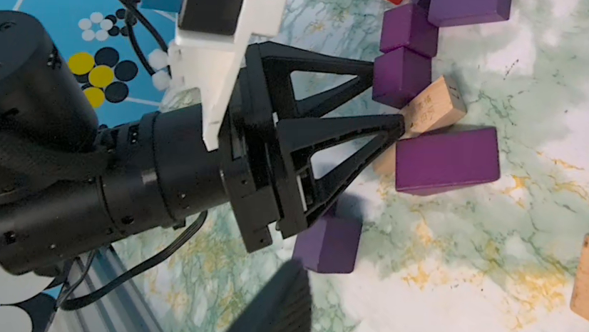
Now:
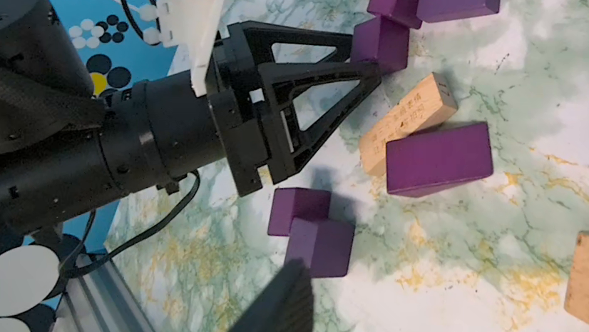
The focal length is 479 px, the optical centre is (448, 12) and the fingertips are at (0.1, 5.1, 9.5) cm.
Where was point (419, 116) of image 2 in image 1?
[429, 117]
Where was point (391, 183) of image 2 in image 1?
[399, 181]
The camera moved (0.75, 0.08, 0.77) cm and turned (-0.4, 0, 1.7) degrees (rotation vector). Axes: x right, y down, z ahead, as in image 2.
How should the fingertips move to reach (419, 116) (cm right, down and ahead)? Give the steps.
Same point in image 1: (429, 117)
Lens distortion: small
Corrected for the turn = (429, 117) rotated by (0.4, 0, -1.7) degrees = (432, 114)
Parallax in x = 432 − 419 = 13 px
Pixels from centre = 432 − 448 = -16 px
Depth = (focal length × move right − pixels from centre × move ahead) ÷ parallax = (479 × 0.75 − (-16) × 0.77) ÷ 13 = (359.25 − (-12.32)) ÷ 13 = 371.57 ÷ 13 = 28.6 cm
Right of the camera ≈ -1.7 cm
Down from the camera ≈ 5.7 cm
Offset = (right, down, depth) − fingertips = (-1.7, 5.7, 28.6) − (0.1, 5.1, 9.5) = (-1.8, 0.6, 19.1) cm
Would closing now pinch that exact spot? no
